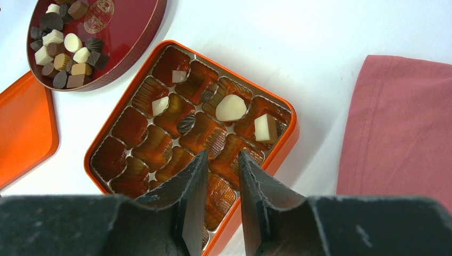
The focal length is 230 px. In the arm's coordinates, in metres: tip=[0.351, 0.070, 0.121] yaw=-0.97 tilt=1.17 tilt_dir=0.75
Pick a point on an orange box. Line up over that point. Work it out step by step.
Orange box: at (134, 157)
Spot straight below the gripper: (257, 168)
Error right in the image ≈ -0.134 m
Error up in the image ≈ 0.014 m
Image right, in the arm's axes = (cos(yaw), sin(yaw)) = (cos(-0.97), sin(-0.97)) = (0.565, -0.825)
Image up, in the arm's axes = (-sin(yaw), cos(yaw)) = (0.825, 0.565)
Move = error right * image right + error up * image up = -0.134 * (0.565, -0.825) + 0.014 * (0.825, 0.565) = (-0.064, 0.118) m
Goal = tip + move = (0.351, 0.070) + (-0.064, 0.118) = (0.287, 0.188) m
Length of the move = sqrt((-0.064)^2 + 0.118^2) = 0.134 m
Lined up before moving (within 0.02 m)? 0.134 >= 0.02, so no
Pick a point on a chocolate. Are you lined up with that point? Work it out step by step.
Chocolate: at (98, 58)
Spot straight below the gripper: (257, 168)
Error right in the image ≈ -0.243 m
Error up in the image ≈ 0.175 m
Image right, in the arm's axes = (cos(yaw), sin(yaw)) = (cos(-0.97), sin(-0.97)) = (0.565, -0.825)
Image up, in the arm's axes = (-sin(yaw), cos(yaw)) = (0.825, 0.565)
Move = error right * image right + error up * image up = -0.243 * (0.565, -0.825) + 0.175 * (0.825, 0.565) = (0.007, 0.299) m
Goal = tip + move = (0.351, 0.070) + (0.007, 0.299) = (0.358, 0.369) m
Length of the move = sqrt(0.007^2 + 0.299^2) = 0.299 m
Lined up (within 0.02 m)? 0.299 >= 0.02, so no
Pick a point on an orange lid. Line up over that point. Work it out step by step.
Orange lid: at (29, 133)
Spot straight below the gripper: (257, 168)
Error right in the image ≈ -0.398 m
Error up in the image ≈ 0.072 m
Image right, in the arm's axes = (cos(yaw), sin(yaw)) = (cos(-0.97), sin(-0.97)) = (0.565, -0.825)
Image up, in the arm's axes = (-sin(yaw), cos(yaw)) = (0.825, 0.565)
Move = error right * image right + error up * image up = -0.398 * (0.565, -0.825) + 0.072 * (0.825, 0.565) = (-0.165, 0.369) m
Goal = tip + move = (0.351, 0.070) + (-0.165, 0.369) = (0.186, 0.439) m
Length of the move = sqrt((-0.165)^2 + 0.369^2) = 0.404 m
Lined up before moving (within 0.02 m)? 0.404 >= 0.02, so no
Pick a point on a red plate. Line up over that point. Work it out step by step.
Red plate: at (121, 21)
Spot straight below the gripper: (257, 168)
Error right in the image ≈ -0.217 m
Error up in the image ≈ 0.246 m
Image right, in the arm's axes = (cos(yaw), sin(yaw)) = (cos(-0.97), sin(-0.97)) = (0.565, -0.825)
Image up, in the arm's axes = (-sin(yaw), cos(yaw)) = (0.825, 0.565)
Move = error right * image right + error up * image up = -0.217 * (0.565, -0.825) + 0.246 * (0.825, 0.565) = (0.080, 0.318) m
Goal = tip + move = (0.351, 0.070) + (0.080, 0.318) = (0.431, 0.388) m
Length of the move = sqrt(0.080^2 + 0.318^2) = 0.328 m
Lined up before moving (within 0.02 m)? 0.328 >= 0.02, so no
